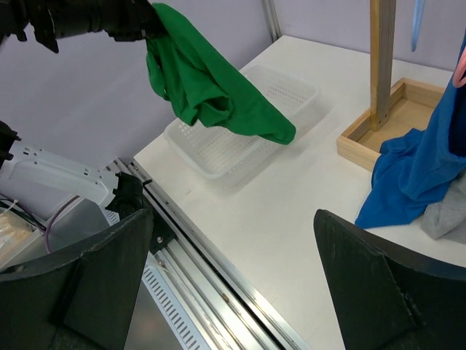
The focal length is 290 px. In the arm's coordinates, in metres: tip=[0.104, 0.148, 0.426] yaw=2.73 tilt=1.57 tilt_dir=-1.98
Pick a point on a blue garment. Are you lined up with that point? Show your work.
Blue garment: at (416, 168)
Spot straight below the gripper: (319, 347)
Offset right in the image ≈ 0.196 m
Offset up in the image ≈ 0.199 m
Image right, in the arm's axes = (cos(yaw), sin(yaw)) = (cos(2.73), sin(2.73)) = (-0.916, 0.400)
Image up, in the arm's axes = (-sin(yaw), cos(yaw)) = (-0.400, -0.916)
Move = offset right · image right + offset up · image up = 0.196 · (-0.916, 0.400) + 0.199 · (-0.400, -0.916) = (-0.259, -0.104) m
Goal = tip + move = (0.104, 0.148) + (-0.259, -0.104) = (-0.155, 0.044) m
Distance to move = √((-0.259)² + (-0.104)²) = 0.279 m
Lined up (within 0.02 m)? 0.279 ≥ 0.02, so no
